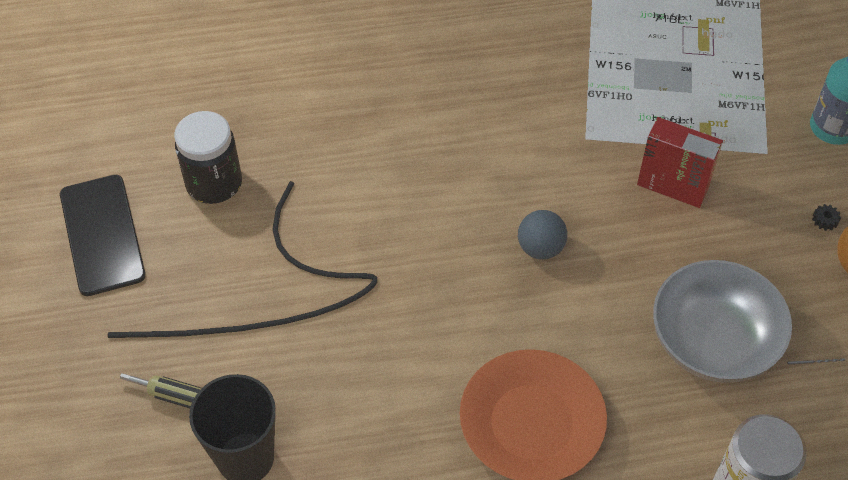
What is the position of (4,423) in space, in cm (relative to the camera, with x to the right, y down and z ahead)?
(-42.5, 18.6, 131.2)

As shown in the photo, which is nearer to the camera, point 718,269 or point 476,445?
point 476,445

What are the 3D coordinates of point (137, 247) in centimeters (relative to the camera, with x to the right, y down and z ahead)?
(-31.4, 0.8, 142.0)

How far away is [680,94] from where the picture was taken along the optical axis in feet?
5.08

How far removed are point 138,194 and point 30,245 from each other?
131 millimetres

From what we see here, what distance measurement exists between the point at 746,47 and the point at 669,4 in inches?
4.44

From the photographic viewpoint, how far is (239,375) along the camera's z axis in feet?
4.02

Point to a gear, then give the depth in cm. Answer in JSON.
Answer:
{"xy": [825, 213], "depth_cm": 144.4}

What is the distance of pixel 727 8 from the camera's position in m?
1.62

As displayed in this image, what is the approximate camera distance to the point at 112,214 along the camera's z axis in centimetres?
144.4

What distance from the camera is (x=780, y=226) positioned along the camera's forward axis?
144.2 cm

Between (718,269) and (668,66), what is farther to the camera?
(668,66)

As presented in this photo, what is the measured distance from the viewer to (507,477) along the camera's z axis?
49.42 inches

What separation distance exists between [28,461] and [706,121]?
84.3cm

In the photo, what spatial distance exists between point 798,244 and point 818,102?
178mm

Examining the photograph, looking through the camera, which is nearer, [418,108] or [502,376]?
[502,376]

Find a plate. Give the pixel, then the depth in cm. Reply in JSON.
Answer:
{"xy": [533, 415], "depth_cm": 131.1}

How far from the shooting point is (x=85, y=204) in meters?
1.45

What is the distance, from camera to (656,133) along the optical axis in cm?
140.0
